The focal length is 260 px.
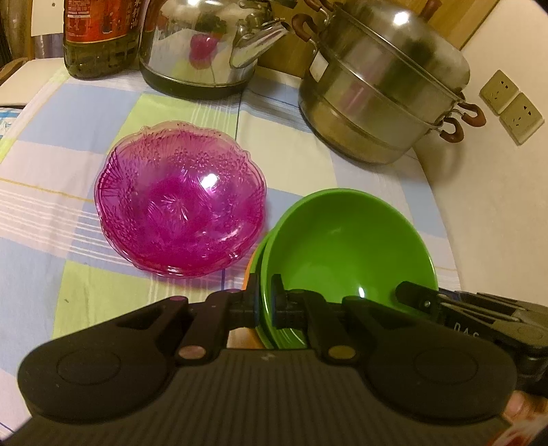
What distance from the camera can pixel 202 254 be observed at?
0.246 m

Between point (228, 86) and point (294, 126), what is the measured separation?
0.452 ft

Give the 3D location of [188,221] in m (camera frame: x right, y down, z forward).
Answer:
(-0.089, 0.005, 0.279)

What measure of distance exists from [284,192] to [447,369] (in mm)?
325

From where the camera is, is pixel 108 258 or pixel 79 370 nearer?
pixel 79 370

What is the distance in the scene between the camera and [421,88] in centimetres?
29.1

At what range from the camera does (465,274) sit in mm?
404

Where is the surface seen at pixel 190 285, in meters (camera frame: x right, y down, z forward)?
(-0.081, 0.073, 0.256)

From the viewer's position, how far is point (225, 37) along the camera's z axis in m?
0.313

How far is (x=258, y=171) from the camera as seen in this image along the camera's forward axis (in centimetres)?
29.6

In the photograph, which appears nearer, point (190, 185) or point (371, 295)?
point (371, 295)

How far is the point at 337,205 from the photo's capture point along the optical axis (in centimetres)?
19.6

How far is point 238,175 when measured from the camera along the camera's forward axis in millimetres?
294

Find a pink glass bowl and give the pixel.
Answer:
(181, 199)

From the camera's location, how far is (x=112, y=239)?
20.3cm

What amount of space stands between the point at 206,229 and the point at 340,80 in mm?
299

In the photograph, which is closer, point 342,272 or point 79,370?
point 79,370

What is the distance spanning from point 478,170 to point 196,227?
0.563m
